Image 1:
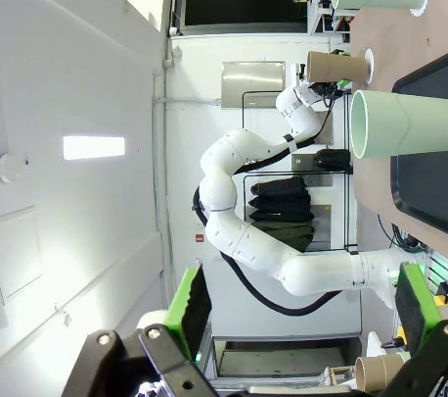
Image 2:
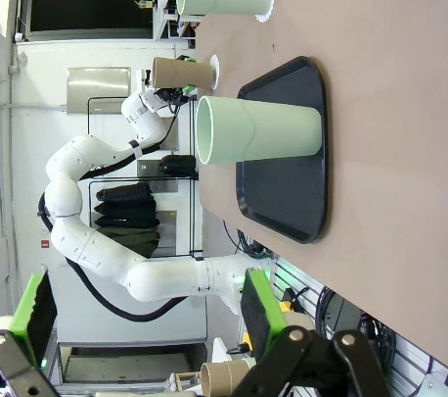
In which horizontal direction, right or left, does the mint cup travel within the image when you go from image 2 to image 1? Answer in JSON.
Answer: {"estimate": "right"}
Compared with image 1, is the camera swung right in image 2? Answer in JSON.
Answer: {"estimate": "yes"}
